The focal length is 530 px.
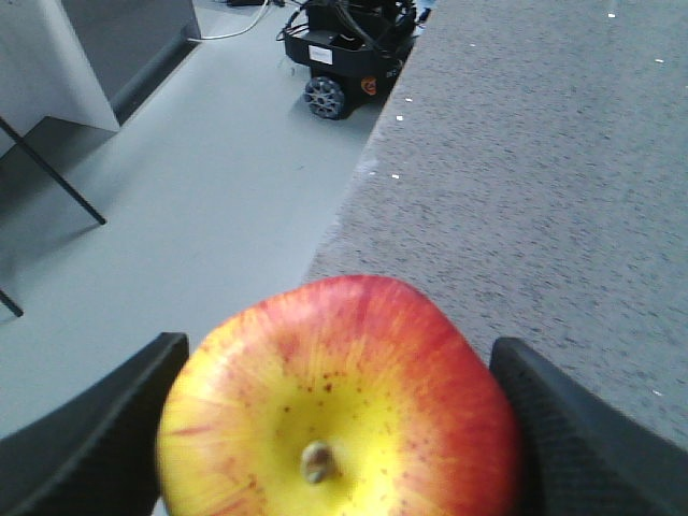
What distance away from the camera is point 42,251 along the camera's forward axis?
156.0 cm

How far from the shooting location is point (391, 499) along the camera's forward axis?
8.5cm

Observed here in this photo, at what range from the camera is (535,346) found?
383 mm

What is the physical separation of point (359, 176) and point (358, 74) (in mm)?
1386

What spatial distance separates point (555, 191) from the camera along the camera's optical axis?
0.481 metres

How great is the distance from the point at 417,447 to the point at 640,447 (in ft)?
0.107

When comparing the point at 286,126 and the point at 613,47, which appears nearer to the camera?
the point at 613,47

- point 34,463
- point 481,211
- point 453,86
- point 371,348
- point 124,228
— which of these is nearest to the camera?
point 34,463

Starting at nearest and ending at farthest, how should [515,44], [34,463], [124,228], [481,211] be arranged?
[34,463] → [481,211] → [515,44] → [124,228]

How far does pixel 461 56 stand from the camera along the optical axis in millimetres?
630

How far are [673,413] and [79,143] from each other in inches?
76.87

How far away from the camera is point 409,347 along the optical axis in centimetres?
9.8

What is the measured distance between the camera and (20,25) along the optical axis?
1.650 meters

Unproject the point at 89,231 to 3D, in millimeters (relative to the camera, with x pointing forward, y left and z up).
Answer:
(1602, 755, 28)

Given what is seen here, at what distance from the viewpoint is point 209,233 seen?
1.577 metres

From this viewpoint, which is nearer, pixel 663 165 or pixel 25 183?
pixel 663 165

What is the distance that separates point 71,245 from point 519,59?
139.8 cm

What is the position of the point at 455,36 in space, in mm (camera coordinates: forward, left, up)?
(659, -140, 253)

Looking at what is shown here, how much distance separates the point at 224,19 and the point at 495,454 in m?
2.567

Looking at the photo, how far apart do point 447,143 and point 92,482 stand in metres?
0.495

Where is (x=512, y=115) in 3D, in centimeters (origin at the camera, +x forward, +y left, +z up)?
(55.4, -17.7, 13.0)

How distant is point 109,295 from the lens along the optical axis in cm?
145.1

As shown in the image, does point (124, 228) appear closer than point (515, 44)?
No
